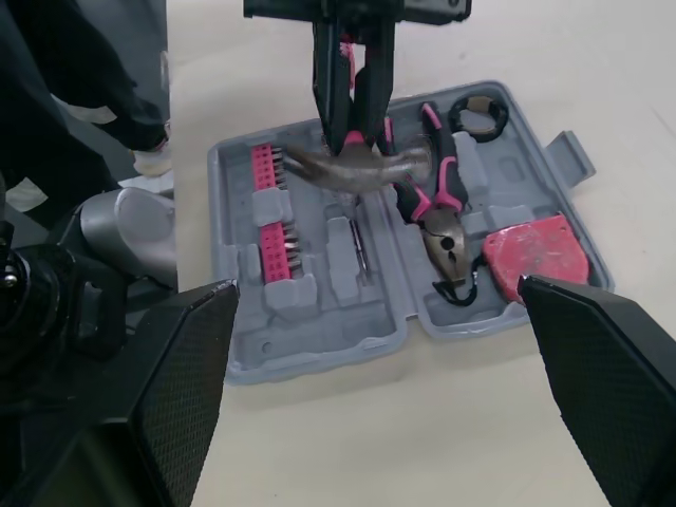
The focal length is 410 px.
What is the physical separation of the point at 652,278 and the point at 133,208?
419mm

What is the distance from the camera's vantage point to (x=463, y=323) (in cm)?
24.6

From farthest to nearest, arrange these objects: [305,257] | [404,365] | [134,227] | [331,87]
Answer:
[134,227]
[305,257]
[404,365]
[331,87]

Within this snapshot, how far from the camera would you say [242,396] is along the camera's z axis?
0.25 metres

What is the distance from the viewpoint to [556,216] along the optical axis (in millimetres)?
270

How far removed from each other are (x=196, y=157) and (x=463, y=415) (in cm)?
28.4

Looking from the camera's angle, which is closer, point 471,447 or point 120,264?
point 471,447

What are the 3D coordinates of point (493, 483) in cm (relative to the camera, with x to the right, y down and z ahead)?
(8.1, 12.1, 21.4)

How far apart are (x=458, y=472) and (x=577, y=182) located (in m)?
0.19

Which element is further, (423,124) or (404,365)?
(423,124)

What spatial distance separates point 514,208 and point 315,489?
0.21 meters

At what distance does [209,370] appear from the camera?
0.08 m

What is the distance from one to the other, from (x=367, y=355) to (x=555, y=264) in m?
0.13

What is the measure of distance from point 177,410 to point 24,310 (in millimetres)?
262

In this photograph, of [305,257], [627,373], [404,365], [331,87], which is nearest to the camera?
[627,373]

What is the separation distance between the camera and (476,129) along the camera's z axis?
12.47 inches

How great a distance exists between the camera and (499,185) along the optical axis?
0.957 ft

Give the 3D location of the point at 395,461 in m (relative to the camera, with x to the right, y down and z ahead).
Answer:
(0.031, 0.114, 0.225)

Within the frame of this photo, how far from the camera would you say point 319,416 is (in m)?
0.24

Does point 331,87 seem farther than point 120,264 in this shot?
No

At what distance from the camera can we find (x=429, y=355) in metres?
0.25

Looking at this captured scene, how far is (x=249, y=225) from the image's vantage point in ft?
0.98

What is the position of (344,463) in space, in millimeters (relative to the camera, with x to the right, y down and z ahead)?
(3, 116, 227)
